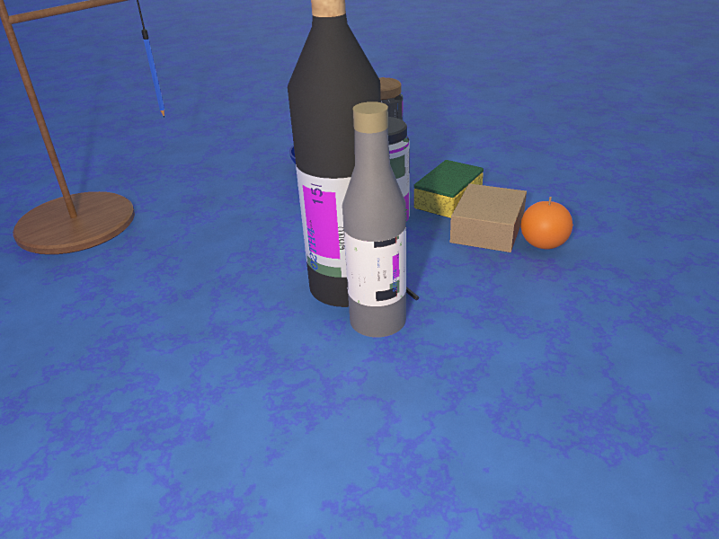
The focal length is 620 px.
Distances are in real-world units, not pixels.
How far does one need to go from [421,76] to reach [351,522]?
3.565ft

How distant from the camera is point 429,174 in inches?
33.73

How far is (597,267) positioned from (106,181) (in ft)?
2.41

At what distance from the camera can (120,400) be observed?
1.886 feet

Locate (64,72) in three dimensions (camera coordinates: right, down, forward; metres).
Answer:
(-0.719, -0.481, 1.504)

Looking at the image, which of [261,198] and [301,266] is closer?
[301,266]

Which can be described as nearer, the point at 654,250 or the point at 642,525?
the point at 642,525

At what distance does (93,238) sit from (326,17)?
1.477 ft

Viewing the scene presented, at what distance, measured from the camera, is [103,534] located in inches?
18.11

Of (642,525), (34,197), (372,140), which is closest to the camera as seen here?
(642,525)

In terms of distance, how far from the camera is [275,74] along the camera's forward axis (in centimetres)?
141.3

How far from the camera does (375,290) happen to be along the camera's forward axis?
0.60 metres

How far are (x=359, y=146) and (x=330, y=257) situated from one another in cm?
14.5

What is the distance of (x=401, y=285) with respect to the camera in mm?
611

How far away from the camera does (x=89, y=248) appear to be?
2.640ft

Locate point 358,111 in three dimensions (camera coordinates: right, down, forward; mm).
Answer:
(-1, -133, 521)

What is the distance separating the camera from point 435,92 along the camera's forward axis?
4.133 feet
